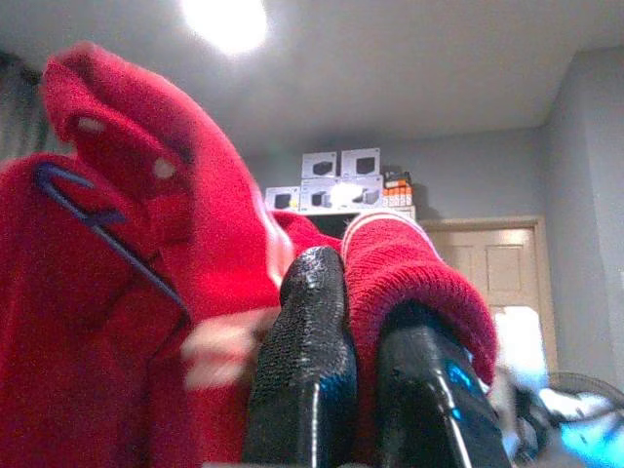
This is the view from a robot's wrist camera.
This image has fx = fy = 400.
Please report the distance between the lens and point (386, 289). Close to 6.1 centimeters.
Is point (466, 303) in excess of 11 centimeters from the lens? no
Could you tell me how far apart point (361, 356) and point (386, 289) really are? 1.2 centimeters or so.
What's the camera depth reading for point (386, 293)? Around 6.1 centimeters.
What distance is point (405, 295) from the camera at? 6.2 centimeters, roughly.
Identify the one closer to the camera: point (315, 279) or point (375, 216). Point (315, 279) is closest.
